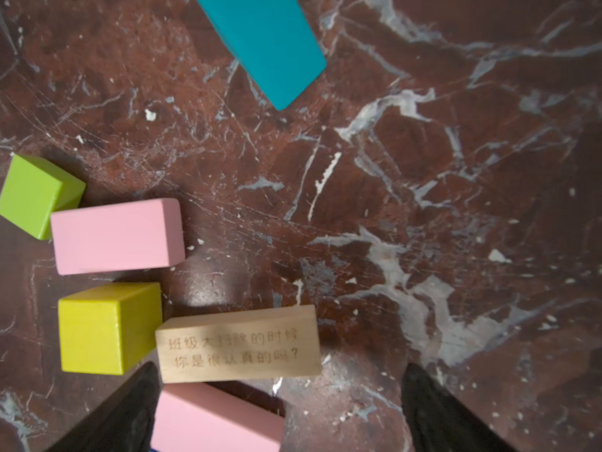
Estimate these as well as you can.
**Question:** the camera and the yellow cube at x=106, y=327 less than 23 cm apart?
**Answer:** yes

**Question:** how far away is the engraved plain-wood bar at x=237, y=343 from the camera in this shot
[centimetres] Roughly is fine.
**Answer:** It's 11 cm away.

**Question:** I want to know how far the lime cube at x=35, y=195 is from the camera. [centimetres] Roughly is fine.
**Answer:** 11 cm, roughly.

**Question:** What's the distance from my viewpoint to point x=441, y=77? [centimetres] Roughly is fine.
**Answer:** The camera is 12 cm from point x=441, y=77.

